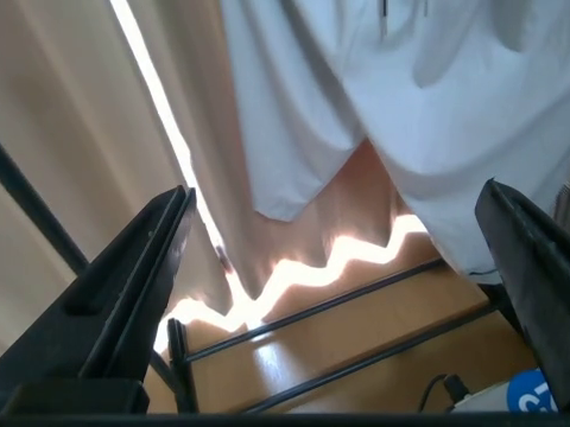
From the camera, how far is the spot at x=207, y=205?
77.9 cm
Checking: how far is the spot at x=164, y=224 from my camera right now?
15.7 cm
Give me the depth of the spot at x=83, y=65.
56.1 cm
8 cm: is the spot at x=69, y=314 farther than that from the camera? Reply YES or NO.
YES
Give me the depth of the spot at x=25, y=369.
10.1 cm
What's the depth to the spot at x=115, y=150?
66.2 cm
